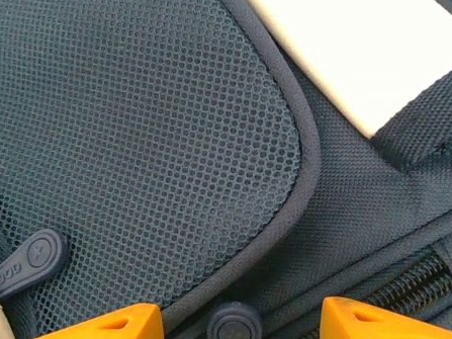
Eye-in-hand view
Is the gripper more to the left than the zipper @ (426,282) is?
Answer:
Yes.
